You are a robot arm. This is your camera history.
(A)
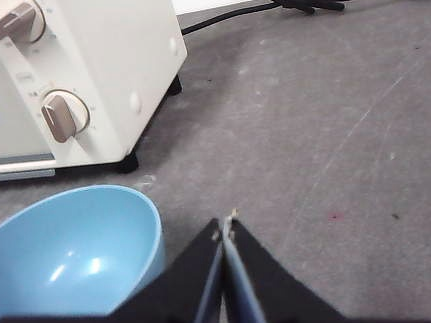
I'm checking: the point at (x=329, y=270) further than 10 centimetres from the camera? Yes.
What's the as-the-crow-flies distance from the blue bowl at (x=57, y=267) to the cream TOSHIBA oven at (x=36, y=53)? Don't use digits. Fifteen centimetres.
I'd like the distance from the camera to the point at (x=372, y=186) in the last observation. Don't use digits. Thirty-one centimetres.
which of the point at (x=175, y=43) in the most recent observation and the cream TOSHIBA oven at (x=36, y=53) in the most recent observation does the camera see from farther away The point at (x=175, y=43) in the most recent observation.
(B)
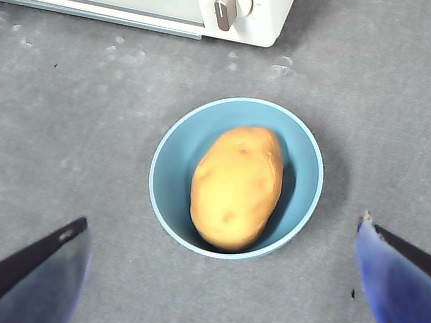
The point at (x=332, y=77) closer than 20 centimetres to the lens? No.
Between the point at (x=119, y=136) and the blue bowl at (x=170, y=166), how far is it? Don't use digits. Nine centimetres.
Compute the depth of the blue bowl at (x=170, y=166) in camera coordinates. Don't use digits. Thirty-four centimetres.
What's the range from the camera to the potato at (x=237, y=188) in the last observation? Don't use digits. Thirty centimetres.
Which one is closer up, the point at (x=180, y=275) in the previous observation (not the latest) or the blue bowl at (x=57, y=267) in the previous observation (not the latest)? The point at (x=180, y=275) in the previous observation (not the latest).
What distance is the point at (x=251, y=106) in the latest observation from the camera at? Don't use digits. Thirty-four centimetres.
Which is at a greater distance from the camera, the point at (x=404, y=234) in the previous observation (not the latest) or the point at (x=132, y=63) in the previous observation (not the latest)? The point at (x=132, y=63) in the previous observation (not the latest).
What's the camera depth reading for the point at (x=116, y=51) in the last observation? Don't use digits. Forty-five centimetres.
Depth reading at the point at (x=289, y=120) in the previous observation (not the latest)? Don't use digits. Forty-one centimetres.
